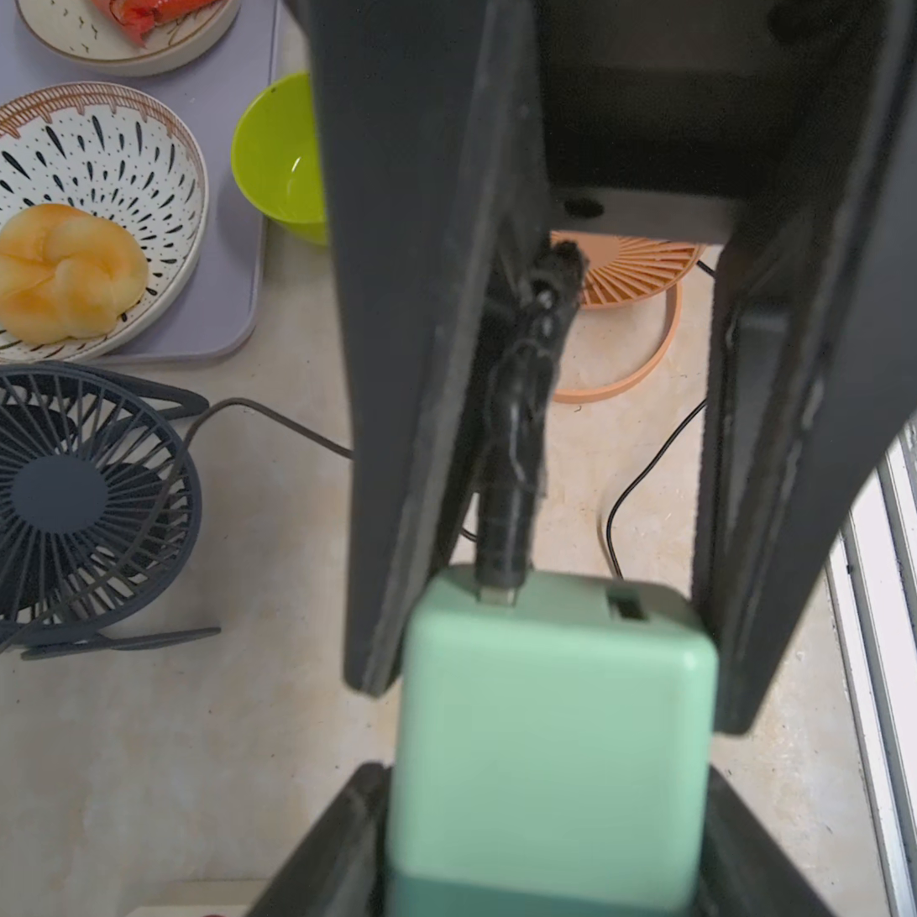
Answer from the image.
1. By how much, and which way, is the dark fan at [24, 479] off to the side of the gripper? Answer in a sentence.
In the left-right direction, the dark fan at [24, 479] is displaced from the claw by 226mm to the left.
2. Which way is the lime-green cup at [276, 133] from the gripper, left or right? Answer in a sentence.
The lime-green cup at [276, 133] lies to the gripper's left.
3. Gripper vs the lime-green cup at [276, 133] in the camera picture: move up or move down to point straight at it? Answer in a sentence.
Per the wrist feed, pointing the jaws at the lime-green cup at [276, 133] needs a move up.
4. How far ahead of the fingertips, along the gripper's axis, is the lime-green cup at [276, 133]? Answer in a sentence.
In the pointing direction, the distance still to close between the jaws and the lime-green cup at [276, 133] is 374mm.
